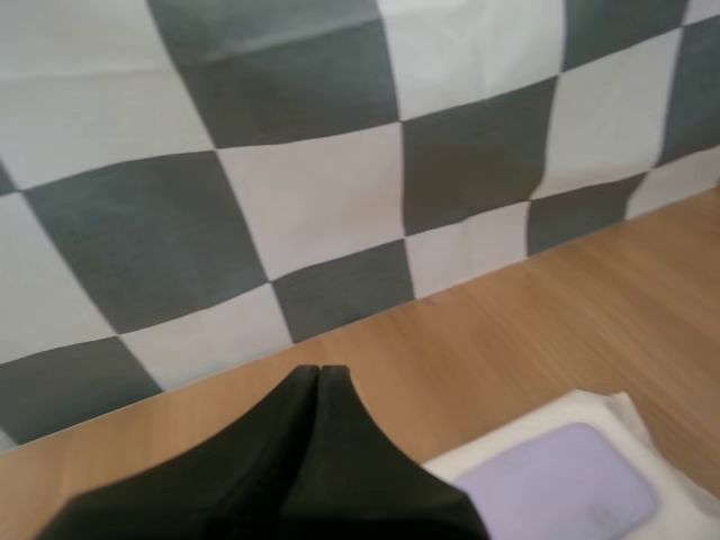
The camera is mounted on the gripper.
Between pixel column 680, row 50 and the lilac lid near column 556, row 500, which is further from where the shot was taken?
Pixel column 680, row 50.
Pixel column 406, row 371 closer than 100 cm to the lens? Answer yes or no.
Yes.
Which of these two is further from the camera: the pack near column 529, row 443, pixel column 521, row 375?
Pixel column 521, row 375.
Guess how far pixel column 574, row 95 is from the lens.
41.2 cm.
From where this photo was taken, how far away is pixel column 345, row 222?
43.2 cm.
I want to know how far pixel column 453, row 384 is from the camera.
44.1 cm.
